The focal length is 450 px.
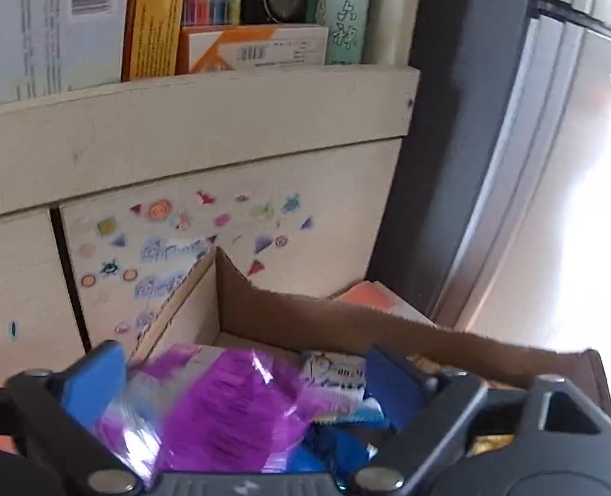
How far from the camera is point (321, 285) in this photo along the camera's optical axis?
0.405m

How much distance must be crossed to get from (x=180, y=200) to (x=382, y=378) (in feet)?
0.594

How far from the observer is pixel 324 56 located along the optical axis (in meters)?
0.314

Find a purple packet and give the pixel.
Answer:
[227,405]

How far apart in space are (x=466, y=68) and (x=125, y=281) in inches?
13.24

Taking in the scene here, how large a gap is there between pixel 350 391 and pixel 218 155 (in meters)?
0.166

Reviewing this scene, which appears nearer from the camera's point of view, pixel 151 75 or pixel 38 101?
pixel 38 101

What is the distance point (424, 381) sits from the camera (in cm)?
10.7

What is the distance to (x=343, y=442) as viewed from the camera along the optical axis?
23.6 centimetres

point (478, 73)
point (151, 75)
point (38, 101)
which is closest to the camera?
point (38, 101)

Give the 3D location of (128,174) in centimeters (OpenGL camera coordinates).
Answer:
(-9.7, 4.1, -23.6)

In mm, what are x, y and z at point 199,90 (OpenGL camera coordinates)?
(-57, 87, -235)

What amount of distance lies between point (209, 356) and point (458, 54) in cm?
33.6

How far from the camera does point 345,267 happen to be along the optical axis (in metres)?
0.412

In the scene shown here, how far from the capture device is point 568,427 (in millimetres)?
80

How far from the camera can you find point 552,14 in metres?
0.281

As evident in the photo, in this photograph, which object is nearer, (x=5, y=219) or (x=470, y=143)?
(x=5, y=219)

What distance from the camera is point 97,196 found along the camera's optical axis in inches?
9.12
